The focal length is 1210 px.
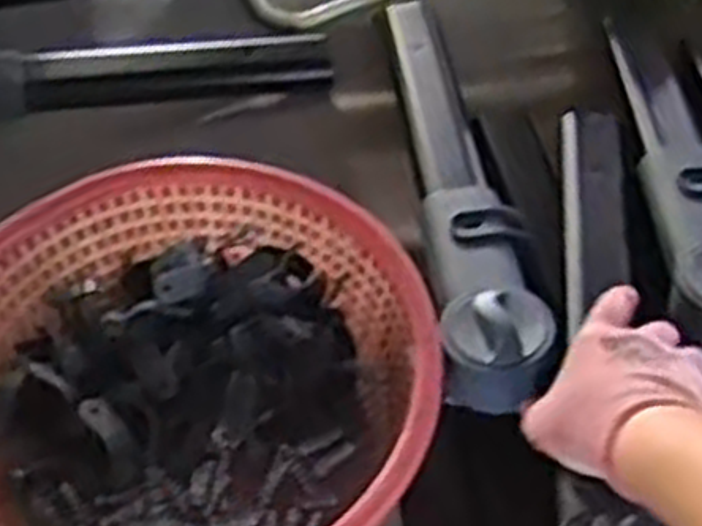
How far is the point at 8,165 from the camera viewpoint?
907 mm

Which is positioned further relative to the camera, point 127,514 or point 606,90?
point 606,90

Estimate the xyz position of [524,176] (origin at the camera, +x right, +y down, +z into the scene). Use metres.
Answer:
(0.123, -0.062, 0.859)

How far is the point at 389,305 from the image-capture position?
30.10 inches

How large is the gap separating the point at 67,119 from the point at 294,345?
289 mm

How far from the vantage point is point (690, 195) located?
2.590ft

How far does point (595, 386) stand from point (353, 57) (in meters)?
0.444

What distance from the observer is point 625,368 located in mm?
625

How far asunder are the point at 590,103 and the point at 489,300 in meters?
0.247

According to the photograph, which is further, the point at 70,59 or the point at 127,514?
the point at 70,59

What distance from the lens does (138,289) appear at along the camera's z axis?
0.788 m

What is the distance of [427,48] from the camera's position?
3.089 feet

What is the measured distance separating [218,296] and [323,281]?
7.0 centimetres

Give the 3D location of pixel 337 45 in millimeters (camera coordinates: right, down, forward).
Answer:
(-11, -176, 979)

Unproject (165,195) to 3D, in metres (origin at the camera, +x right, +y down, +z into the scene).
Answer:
(-0.122, -0.045, 0.802)

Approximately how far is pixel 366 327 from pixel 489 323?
4.31 inches

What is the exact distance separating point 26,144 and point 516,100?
37.2cm

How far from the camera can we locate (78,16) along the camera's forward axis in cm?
101.9

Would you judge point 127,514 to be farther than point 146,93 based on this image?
No

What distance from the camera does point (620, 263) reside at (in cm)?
77.4

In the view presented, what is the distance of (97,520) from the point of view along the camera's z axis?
73.3 centimetres
